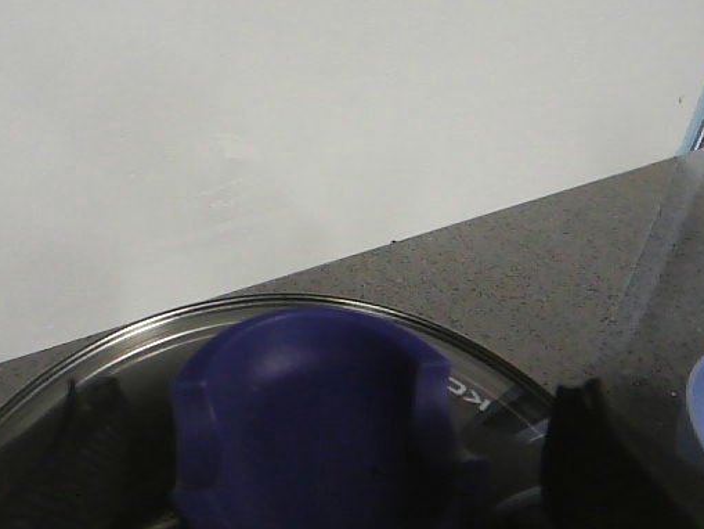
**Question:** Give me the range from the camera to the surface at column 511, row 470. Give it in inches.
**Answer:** 4.5 inches from the camera.

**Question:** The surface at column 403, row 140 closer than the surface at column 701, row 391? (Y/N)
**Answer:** N

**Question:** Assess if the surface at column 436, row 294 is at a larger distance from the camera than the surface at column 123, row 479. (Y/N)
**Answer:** Y

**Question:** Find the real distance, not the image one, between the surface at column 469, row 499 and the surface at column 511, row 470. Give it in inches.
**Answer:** I get 0.6 inches.

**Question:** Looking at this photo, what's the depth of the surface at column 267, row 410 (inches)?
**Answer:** It's 5.6 inches away.

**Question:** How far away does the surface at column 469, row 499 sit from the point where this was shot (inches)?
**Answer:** The camera is 5.0 inches from the surface at column 469, row 499.

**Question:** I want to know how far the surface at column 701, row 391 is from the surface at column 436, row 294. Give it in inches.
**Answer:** Roughly 7.0 inches.

